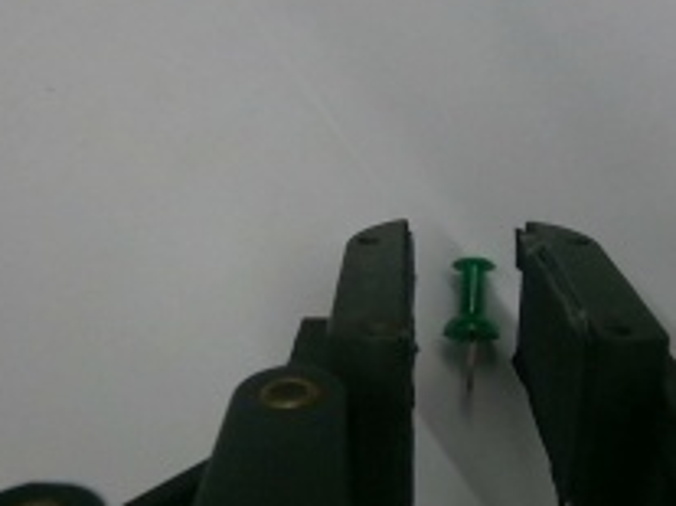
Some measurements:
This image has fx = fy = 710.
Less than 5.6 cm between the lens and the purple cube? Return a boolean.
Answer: Not found.
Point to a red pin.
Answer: No red pin in this image.
Give the pixel coordinates of the small green plastic push pin.
Answer: (468, 308)
